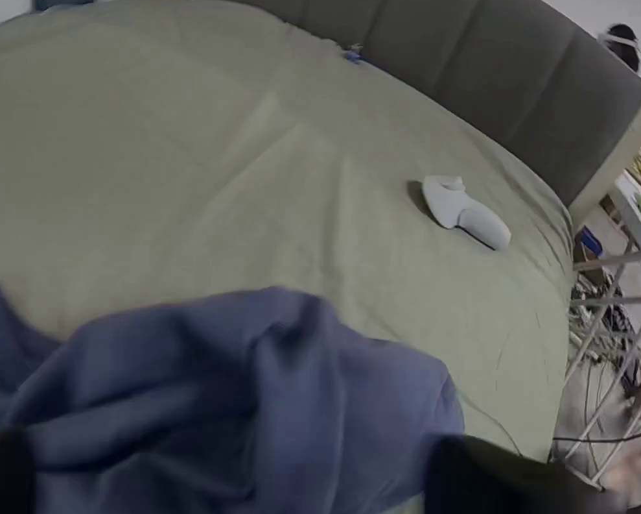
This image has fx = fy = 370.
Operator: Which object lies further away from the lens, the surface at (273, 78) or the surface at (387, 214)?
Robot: The surface at (273, 78)
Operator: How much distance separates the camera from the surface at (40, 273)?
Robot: About 7.2 in
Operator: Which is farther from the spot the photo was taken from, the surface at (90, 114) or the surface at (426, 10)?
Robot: The surface at (426, 10)
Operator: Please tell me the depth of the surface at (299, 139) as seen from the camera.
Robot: About 15.5 in
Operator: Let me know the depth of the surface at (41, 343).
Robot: About 6.0 in
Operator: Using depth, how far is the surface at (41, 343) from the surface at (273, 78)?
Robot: About 17.8 in
